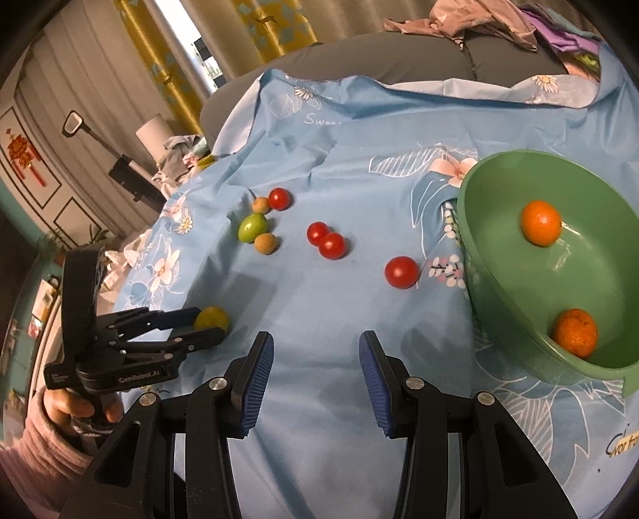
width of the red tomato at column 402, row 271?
30 mm
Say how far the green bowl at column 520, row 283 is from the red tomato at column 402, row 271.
112 mm
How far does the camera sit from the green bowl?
161 mm
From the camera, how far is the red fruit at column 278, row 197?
331 mm
